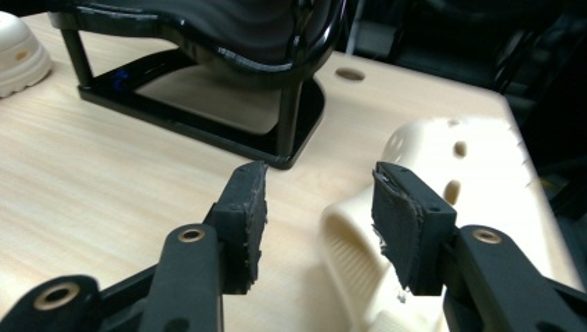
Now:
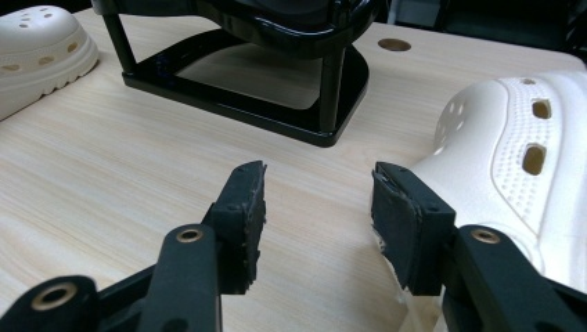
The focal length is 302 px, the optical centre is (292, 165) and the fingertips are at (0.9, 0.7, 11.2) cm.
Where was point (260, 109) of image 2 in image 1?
[221, 131]
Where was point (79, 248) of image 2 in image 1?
[21, 271]
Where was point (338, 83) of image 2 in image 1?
[295, 112]
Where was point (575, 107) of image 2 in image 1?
[487, 148]
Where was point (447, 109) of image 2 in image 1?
[390, 142]
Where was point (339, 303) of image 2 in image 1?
[291, 321]
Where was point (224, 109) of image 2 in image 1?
[185, 129]
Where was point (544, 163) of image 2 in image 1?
[459, 196]
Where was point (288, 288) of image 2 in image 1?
[242, 307]
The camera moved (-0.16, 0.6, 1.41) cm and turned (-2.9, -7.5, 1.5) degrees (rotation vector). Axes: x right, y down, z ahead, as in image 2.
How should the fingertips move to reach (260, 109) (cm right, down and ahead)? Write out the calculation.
Same point in image 1: (221, 131)
Lens distortion: small
Without the rotation = (221, 131) rotated by (2.9, 7.5, -1.5) degrees = (260, 118)
Shift in y = 118 - 109 = 9 px, too small to triangulate
Depth ≈ 30.2 cm
Right of the camera = (x - centre x) · depth / focal length = (260 - 292) · 30.2 / 302 = -3.2 cm
Down from the camera = (y - centre y) · depth / focal length = (109 - 165) · 30.2 / 302 = -5.6 cm
Offset = (right, down, depth) - fingertips = (-3.2, -5.6, 30.2) - (0.9, 0.7, 11.2) = (-4.1, -6.3, 19.0) cm
Between the fingers? no
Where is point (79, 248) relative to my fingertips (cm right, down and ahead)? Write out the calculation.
Same point in image 1: (21, 271)
Lens distortion: small
Without the rotation = (21, 271) rotated by (2.9, 7.5, -1.5) degrees = (91, 251)
Shift in x = 91 - 79 = 12 px
Pixels from centre = 91 - 292 = -201 px
Depth = (focal length · move right - pixels from centre · move ahead) / shift = (302 · (-0.16) - (-201) · 1.41) / 12 = (-48.32 - (-283.41)) / 12 = 235.09 / 12 = 19.6 cm
Right of the camera ≈ -14.0 cm
Down from the camera ≈ 5.4 cm
Offset = (right, down, depth) - fingertips = (-14.0, 5.4, 19.6) - (0.9, 0.7, 11.2) = (-14.9, 4.7, 8.4) cm
Between the fingers? no
